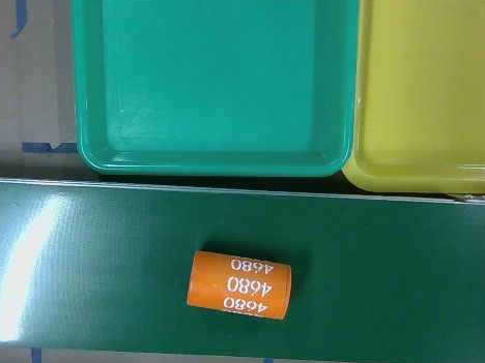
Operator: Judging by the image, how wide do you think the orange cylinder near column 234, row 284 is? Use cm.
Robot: Side to side, the width of the orange cylinder near column 234, row 284 is about 4.6cm.
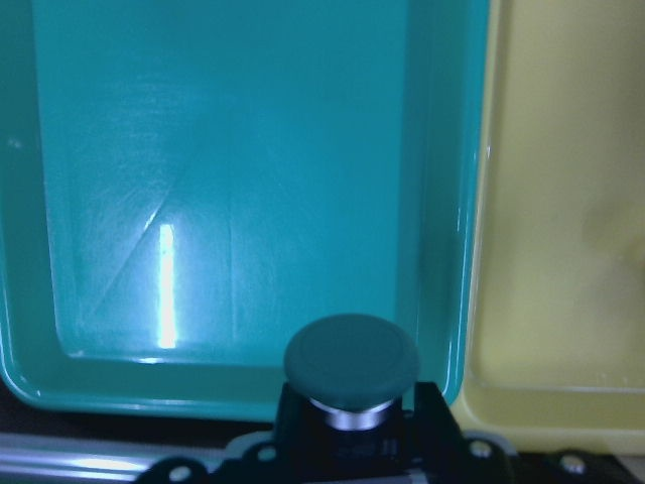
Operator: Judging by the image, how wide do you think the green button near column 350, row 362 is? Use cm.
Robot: Side to side, the width of the green button near column 350, row 362 is about 3.8cm.
